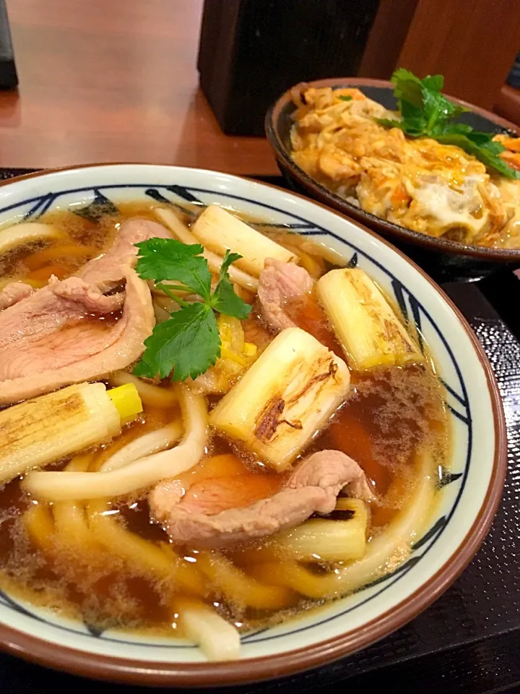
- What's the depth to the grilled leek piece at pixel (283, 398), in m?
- That's 0.249 metres.
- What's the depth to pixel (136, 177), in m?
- That's 0.317 metres.
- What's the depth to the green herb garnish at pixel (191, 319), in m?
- That's 0.253 metres.
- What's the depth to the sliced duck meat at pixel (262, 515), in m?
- That's 0.221 metres.
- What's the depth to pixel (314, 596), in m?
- That's 0.219 metres.
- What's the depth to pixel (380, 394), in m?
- That's 0.275 metres.
